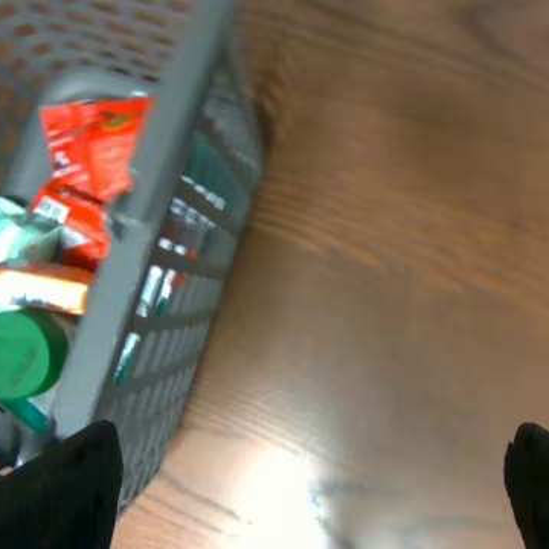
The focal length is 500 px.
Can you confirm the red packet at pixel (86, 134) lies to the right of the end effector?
nope
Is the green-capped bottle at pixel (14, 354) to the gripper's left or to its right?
left
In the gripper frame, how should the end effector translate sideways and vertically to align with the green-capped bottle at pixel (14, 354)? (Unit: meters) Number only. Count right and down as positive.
[-0.212, 0.134]
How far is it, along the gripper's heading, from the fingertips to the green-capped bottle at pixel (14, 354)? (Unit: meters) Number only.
0.220
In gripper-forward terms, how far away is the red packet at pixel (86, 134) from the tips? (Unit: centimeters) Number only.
36.6
